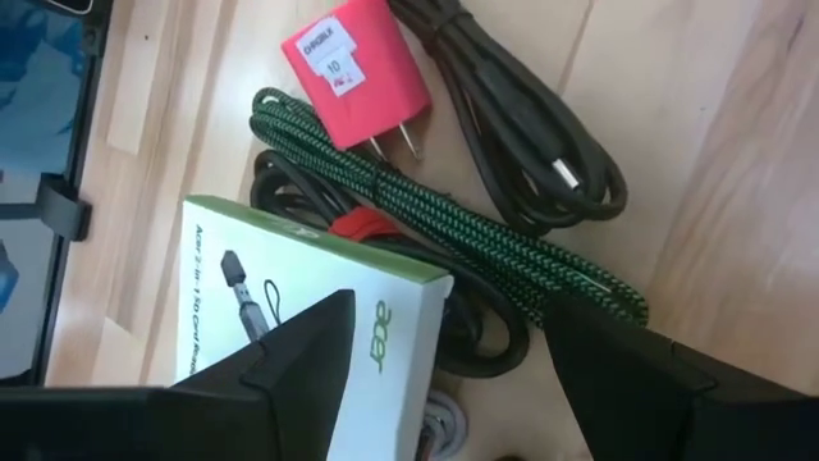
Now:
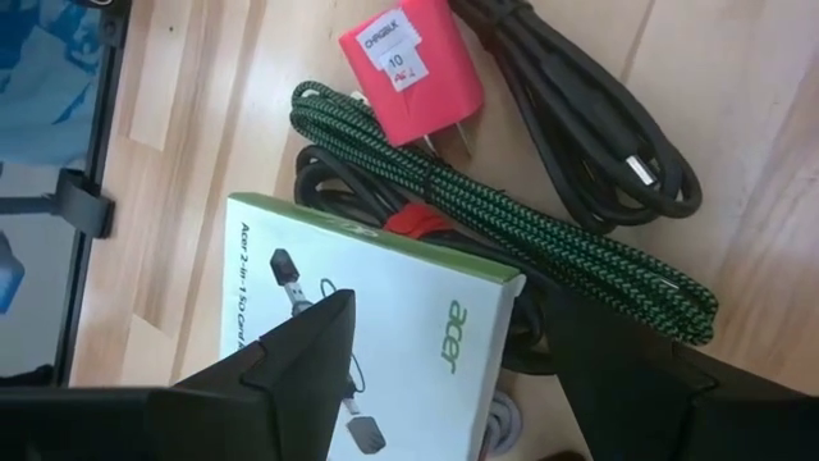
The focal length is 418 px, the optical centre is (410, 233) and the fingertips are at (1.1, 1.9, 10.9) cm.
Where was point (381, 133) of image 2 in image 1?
[330, 138]
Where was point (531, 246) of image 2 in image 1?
[470, 249]
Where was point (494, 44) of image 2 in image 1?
[435, 49]
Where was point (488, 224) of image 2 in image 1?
[431, 227]
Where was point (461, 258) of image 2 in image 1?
[394, 259]
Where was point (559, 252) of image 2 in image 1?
[495, 255]
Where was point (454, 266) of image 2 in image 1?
[382, 266]
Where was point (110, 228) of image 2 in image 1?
[86, 231]
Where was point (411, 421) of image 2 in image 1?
[347, 422]
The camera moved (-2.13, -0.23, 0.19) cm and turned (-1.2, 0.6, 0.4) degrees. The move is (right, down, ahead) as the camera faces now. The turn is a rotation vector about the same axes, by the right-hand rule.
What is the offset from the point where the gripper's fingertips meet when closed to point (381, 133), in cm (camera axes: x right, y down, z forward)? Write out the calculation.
Same point in image 1: (330, 138)
Lens distortion: small
With the camera's turn undone = (330, 138) rotated by (1.2, -0.6, -0.4) degrees = (324, 129)
Disparity in x = 324 − 381 = -57 px
Pixels from centre = 324 − 410 = -86 px
Depth = (focal length × move right − pixels from centre × move ahead) ÷ disparity = (418 × (-2.13) − (-86) × 0.19) ÷ (-57) = (-890.34 − (-16.34)) ÷ (-57) = -874 ÷ (-57) = 15.3 cm
Right of the camera = (x − centre x) × depth ÷ focal length = (381 − 410) × 15.3 ÷ 418 = -1.1 cm
Down from the camera = (y − centre y) × depth ÷ focal length = (133 − 233) × 15.3 ÷ 418 = -3.7 cm
Offset = (right, down, depth) − fingertips = (-1.1, -3.7, 15.3) − (1.1, 1.9, 10.9) = (-2.2, -5.6, 4.4) cm
Between the fingers? no
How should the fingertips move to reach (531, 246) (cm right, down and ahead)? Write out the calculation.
Same point in image 1: (470, 249)
Lens distortion: small
With the camera's turn undone = (470, 249) rotated by (1.2, -0.6, -0.4) degrees = (466, 240)
Disparity in x = 466 − 531 = -65 px
Pixels from centre = 466 − 410 = 56 px
Depth = (focal length × move right − pixels from centre × move ahead) ÷ disparity = (418 × (-2.13) − 56 × 0.19) ÷ (-65) = (-890.34 − 10.64) ÷ (-65) = -900.98 ÷ (-65) = 13.9 cm
Right of the camera = (x − centre x) × depth ÷ focal length = (531 − 410) × 13.9 ÷ 418 = 4.0 cm
Down from the camera = (y − centre y) × depth ÷ focal length = (246 − 233) × 13.9 ÷ 418 = 0.4 cm
Offset = (right, down, depth) − fingertips = (4.0, 0.4, 13.9) − (1.1, 1.9, 10.9) = (2.9, -1.5, 3.0) cm
Between the fingers? no
